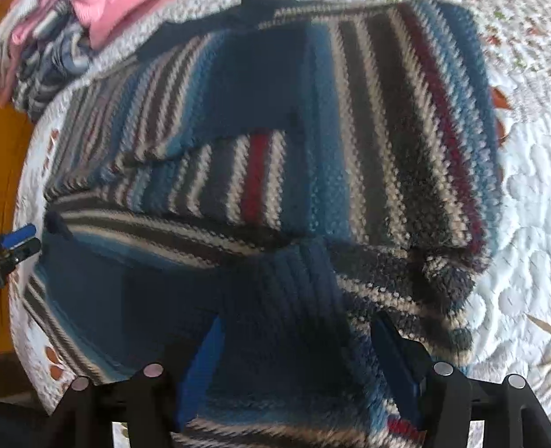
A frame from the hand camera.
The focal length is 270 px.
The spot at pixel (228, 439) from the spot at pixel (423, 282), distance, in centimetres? 15.1cm.
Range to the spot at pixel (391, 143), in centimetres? 11.9cm.
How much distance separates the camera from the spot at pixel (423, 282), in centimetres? 11.2cm.
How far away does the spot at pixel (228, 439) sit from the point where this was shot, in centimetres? 13.1cm.
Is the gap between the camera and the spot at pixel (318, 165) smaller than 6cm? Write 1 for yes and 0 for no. 0
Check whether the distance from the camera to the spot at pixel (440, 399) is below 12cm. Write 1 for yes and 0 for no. 1
